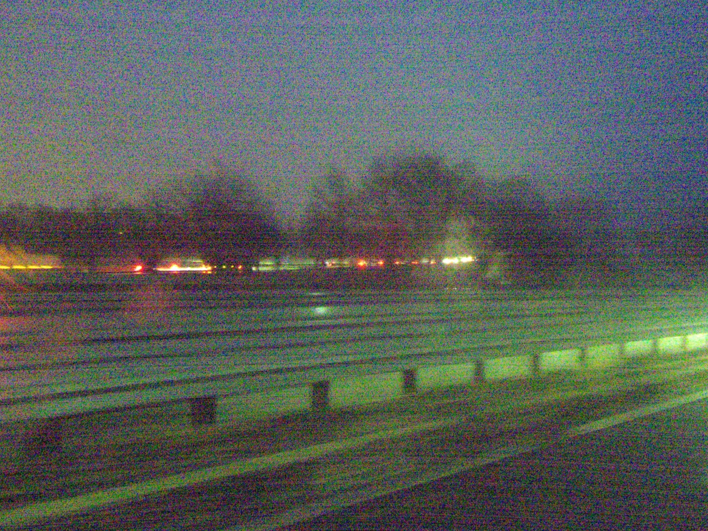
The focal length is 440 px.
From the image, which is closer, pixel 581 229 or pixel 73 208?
pixel 581 229

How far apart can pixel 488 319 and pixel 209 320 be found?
296cm

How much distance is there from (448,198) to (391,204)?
193 inches

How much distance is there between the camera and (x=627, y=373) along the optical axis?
579 centimetres

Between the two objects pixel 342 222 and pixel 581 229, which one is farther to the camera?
pixel 581 229

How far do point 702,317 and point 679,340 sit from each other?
3.34ft

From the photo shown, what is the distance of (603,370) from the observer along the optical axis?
5.72 meters

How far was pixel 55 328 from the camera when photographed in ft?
8.83

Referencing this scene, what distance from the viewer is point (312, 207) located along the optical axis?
4922 centimetres

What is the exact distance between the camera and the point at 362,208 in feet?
127

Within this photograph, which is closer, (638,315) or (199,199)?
(638,315)

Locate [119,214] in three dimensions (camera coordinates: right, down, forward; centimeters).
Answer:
(-2869, -593, 5368)

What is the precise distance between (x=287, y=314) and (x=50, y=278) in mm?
13704

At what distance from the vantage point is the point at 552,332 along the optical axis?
5326 millimetres

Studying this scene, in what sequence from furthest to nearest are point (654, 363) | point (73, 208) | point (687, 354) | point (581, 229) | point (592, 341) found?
point (73, 208) → point (581, 229) → point (687, 354) → point (654, 363) → point (592, 341)

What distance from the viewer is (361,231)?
1473 inches

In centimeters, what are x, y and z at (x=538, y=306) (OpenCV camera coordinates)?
(221, 47, 520)

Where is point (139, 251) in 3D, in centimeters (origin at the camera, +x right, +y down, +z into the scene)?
(-2777, -181, 5679)

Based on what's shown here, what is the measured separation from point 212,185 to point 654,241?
211 ft

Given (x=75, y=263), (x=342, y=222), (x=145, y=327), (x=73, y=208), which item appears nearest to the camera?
(x=145, y=327)

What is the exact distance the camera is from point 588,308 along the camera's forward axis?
5795mm

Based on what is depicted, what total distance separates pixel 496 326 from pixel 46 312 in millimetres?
4102

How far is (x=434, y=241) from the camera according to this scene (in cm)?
3209
